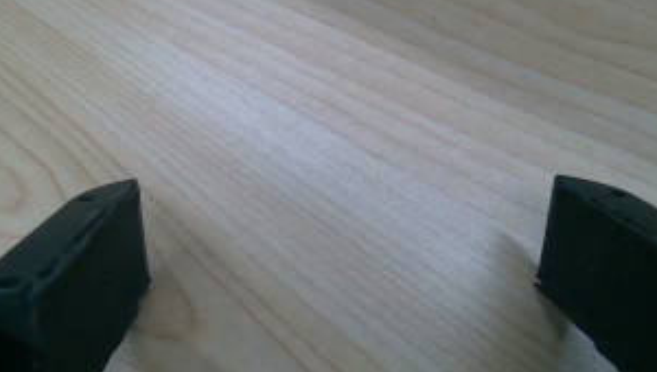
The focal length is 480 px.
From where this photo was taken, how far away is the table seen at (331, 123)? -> 117 mm
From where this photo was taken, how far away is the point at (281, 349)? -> 94 mm
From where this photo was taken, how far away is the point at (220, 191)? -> 108 mm
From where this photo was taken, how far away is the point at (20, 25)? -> 126 mm
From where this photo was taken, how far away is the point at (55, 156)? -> 109 mm
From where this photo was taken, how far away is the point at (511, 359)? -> 95 mm
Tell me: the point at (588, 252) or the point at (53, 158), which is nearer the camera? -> The point at (588, 252)
